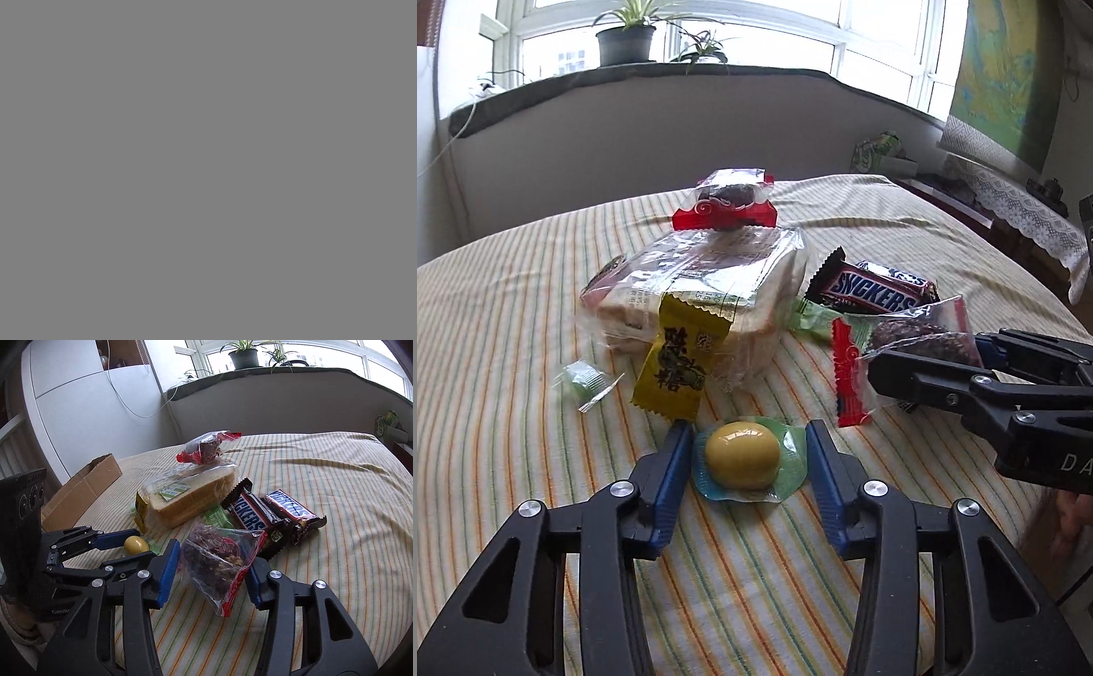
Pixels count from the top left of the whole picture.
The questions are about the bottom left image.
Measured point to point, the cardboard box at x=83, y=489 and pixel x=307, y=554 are 40 cm apart.
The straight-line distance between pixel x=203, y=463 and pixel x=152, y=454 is 29 cm.
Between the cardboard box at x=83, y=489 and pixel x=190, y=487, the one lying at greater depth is the cardboard box at x=83, y=489.
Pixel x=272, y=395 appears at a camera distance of 53 cm.
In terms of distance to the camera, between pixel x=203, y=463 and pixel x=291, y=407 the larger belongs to pixel x=291, y=407.
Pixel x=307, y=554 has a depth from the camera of 11 cm.
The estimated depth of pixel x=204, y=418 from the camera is 73 cm.
